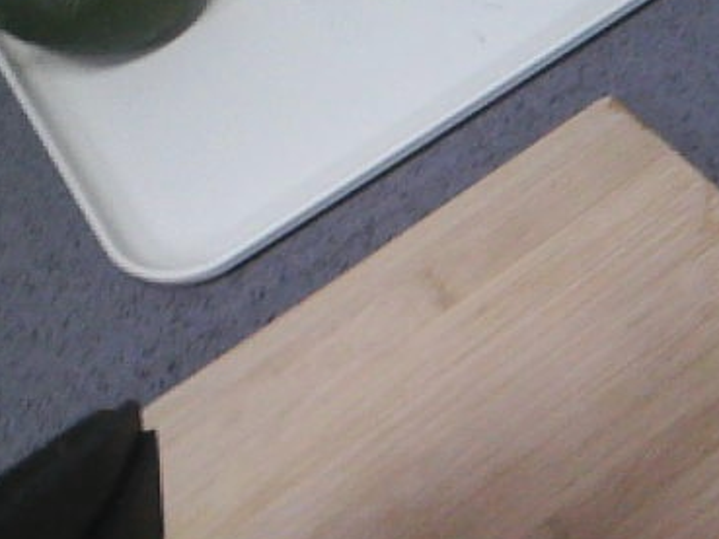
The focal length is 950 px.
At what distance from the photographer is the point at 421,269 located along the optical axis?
32.9 cm

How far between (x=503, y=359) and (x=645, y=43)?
15.0 centimetres

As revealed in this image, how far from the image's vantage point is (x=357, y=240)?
1.177ft

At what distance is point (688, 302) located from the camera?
0.985 ft

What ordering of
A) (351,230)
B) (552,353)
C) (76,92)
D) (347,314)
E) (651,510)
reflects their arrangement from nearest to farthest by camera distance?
1. (651,510)
2. (552,353)
3. (347,314)
4. (351,230)
5. (76,92)

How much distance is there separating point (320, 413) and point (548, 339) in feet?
0.255

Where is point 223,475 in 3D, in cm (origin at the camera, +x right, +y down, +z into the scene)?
(-4.3, 6.5, 31.1)

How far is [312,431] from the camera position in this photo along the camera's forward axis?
1.021 ft

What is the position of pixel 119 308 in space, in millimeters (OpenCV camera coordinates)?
(-89, 14, 370)

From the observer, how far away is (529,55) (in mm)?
374

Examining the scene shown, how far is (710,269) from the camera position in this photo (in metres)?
0.303

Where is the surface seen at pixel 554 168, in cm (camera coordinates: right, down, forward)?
(6.9, -3.6, 33.4)

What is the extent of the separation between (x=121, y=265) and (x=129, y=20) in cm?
10.4

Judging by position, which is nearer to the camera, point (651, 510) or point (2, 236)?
point (651, 510)

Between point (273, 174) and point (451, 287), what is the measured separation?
0.313 ft

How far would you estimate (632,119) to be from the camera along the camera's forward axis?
33.5 centimetres

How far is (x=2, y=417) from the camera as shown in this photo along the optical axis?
14.16 inches

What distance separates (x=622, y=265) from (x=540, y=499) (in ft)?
0.270

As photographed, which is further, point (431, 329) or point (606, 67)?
point (606, 67)

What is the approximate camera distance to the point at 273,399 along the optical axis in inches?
12.59

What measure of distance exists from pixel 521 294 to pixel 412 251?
0.042 m

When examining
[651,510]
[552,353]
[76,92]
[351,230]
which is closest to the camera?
[651,510]

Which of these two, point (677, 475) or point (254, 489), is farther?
point (254, 489)
